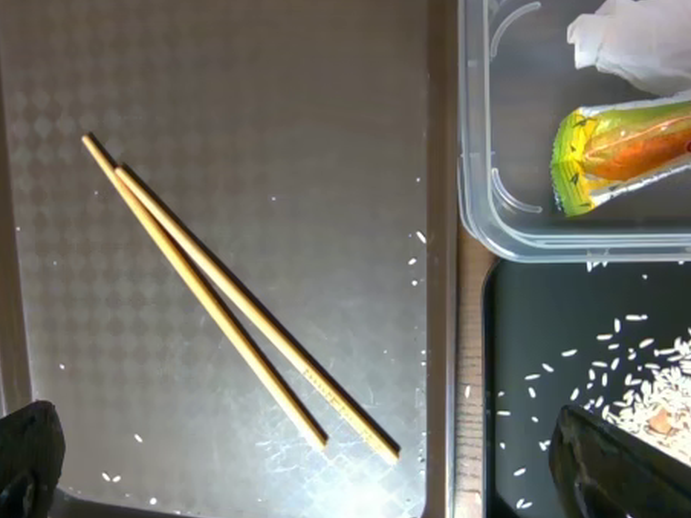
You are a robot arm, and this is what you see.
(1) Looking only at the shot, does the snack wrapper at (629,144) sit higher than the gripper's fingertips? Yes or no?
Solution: yes
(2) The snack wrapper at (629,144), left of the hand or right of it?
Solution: right
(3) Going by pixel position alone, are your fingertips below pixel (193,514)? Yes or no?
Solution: no
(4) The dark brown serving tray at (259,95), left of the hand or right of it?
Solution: left
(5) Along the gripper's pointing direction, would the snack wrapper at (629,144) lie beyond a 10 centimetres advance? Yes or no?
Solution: yes
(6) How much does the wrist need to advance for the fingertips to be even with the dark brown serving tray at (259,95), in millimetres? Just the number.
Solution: 224
